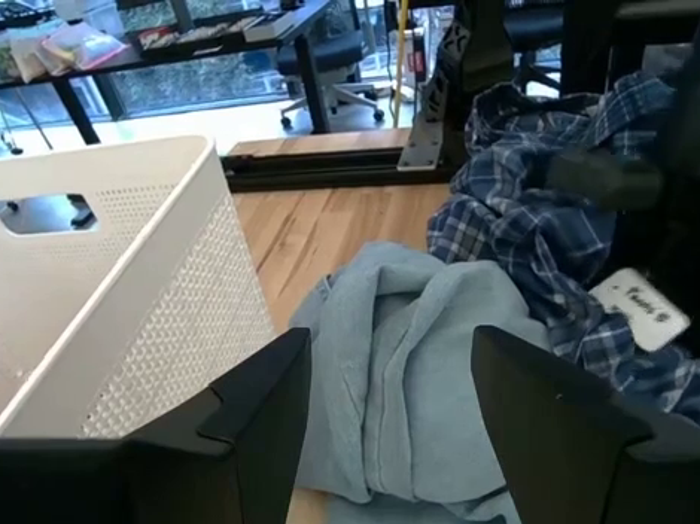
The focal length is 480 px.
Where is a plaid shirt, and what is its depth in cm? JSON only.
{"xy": [533, 228], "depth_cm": 31.0}
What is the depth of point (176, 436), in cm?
6.0
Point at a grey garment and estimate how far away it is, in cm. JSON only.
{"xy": [393, 311], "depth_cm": 31.0}
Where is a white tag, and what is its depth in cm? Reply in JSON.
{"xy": [626, 292], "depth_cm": 29.0}
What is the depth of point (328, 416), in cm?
30.0
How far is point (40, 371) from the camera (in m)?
0.13
